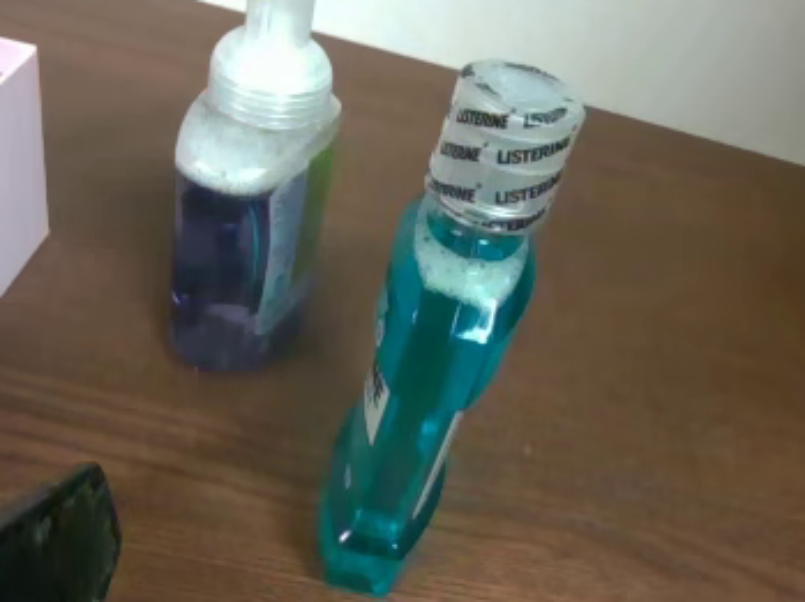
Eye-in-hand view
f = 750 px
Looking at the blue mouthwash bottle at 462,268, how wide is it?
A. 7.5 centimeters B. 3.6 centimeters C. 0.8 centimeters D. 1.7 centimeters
B
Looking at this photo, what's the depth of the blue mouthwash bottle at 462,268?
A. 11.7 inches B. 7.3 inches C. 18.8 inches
B
